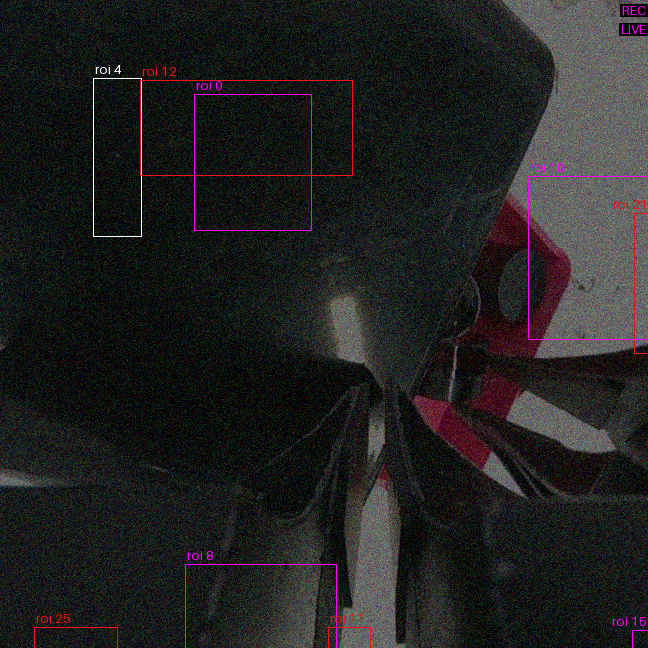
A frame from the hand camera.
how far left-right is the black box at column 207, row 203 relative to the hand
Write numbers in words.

Left forty-two millimetres

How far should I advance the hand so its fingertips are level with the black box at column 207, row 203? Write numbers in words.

Thirty-one millimetres

